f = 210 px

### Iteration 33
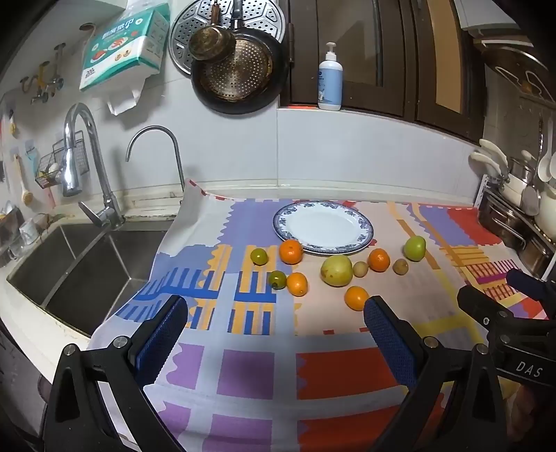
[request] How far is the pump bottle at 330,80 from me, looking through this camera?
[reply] 39.8 centimetres
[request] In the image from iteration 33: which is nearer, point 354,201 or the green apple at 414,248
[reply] The green apple at 414,248

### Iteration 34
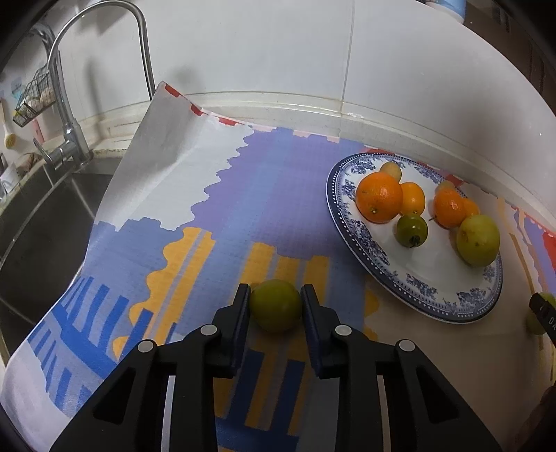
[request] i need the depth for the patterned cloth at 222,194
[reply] 19.3 centimetres
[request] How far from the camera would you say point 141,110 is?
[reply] 28.7 centimetres
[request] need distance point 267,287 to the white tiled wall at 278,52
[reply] 27.6 centimetres

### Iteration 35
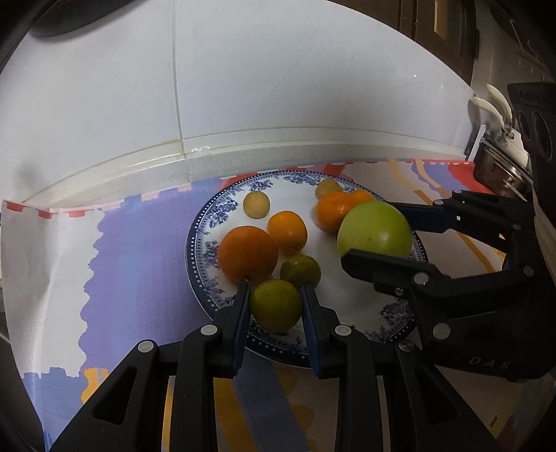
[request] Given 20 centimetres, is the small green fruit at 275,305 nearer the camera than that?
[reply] Yes
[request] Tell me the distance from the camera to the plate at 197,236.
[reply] 17.2 centimetres
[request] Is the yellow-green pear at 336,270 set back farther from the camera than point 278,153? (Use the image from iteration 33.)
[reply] No
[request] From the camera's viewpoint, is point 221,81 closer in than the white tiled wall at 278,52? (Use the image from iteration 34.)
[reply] No
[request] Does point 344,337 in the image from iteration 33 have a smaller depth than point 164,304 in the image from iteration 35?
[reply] No
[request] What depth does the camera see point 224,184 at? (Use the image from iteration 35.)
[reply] 23.5 centimetres
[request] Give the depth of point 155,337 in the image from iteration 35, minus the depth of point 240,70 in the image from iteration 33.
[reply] -23.5 centimetres
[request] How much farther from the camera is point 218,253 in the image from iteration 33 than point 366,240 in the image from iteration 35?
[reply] 28.1 centimetres
